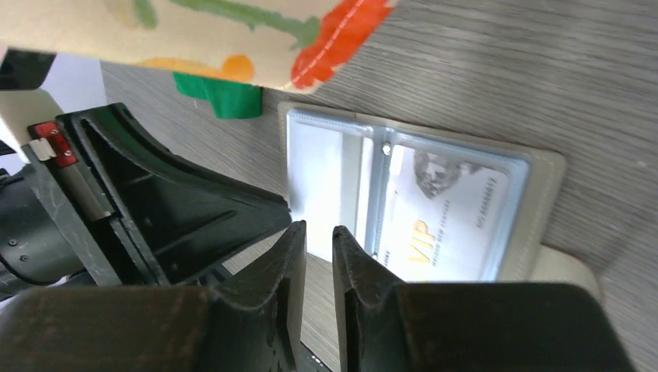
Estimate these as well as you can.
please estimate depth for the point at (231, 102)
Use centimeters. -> 23.7 cm
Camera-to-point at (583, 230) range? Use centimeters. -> 13.5 cm
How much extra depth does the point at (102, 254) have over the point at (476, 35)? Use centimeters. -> 2.2 cm
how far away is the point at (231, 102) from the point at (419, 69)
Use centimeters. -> 13.6 cm
